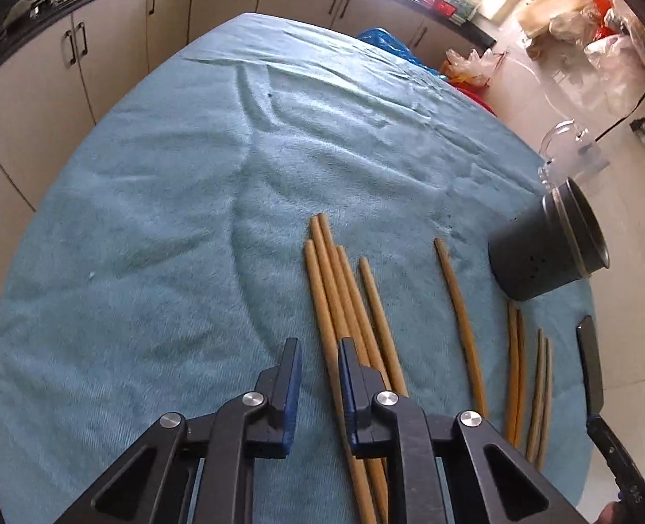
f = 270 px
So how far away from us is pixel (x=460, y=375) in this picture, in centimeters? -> It's roughly 15.6 centimeters from the lens.
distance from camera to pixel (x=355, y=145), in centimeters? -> Approximately 20.8 centimeters.
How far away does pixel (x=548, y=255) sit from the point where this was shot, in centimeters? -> Somewhere near 15.5 centimeters.
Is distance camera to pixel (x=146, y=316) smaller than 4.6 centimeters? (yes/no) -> no
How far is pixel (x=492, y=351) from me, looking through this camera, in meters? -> 0.173 meters.
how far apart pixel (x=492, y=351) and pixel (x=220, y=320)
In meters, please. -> Around 0.193 meters, point to point.
